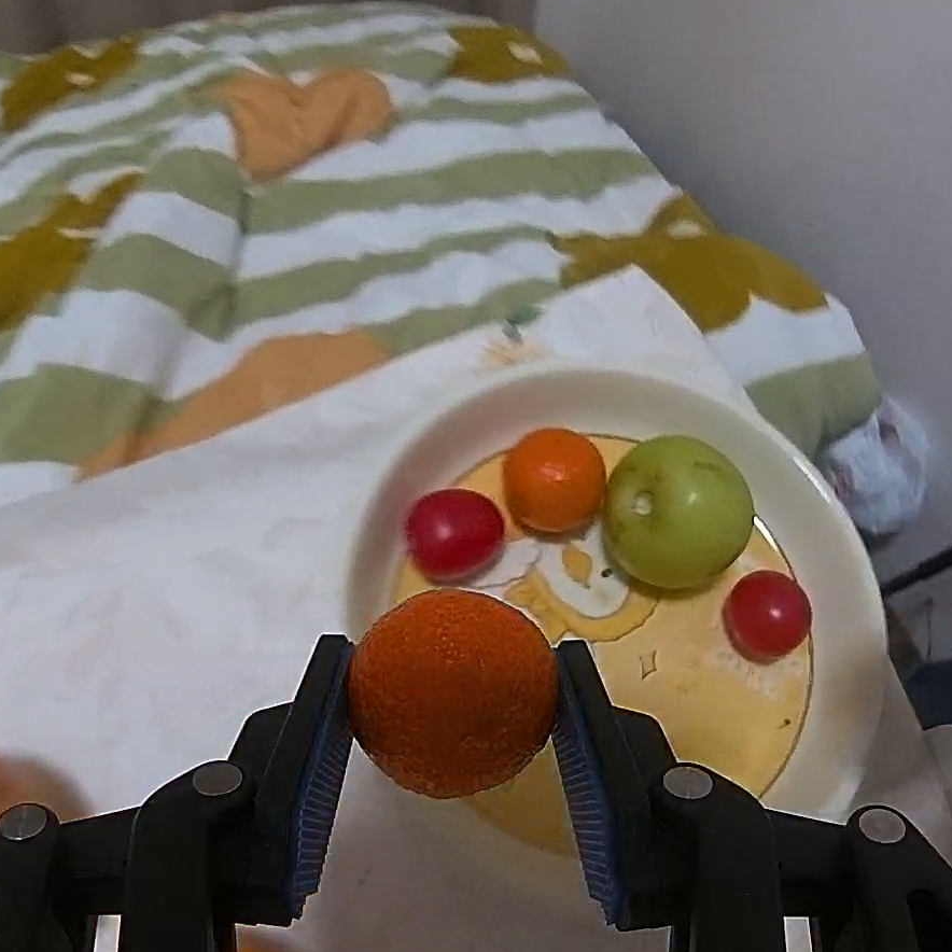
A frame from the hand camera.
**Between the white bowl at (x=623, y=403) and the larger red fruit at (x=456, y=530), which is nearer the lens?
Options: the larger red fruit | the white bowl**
the larger red fruit

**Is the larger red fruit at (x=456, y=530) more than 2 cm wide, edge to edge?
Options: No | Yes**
Yes

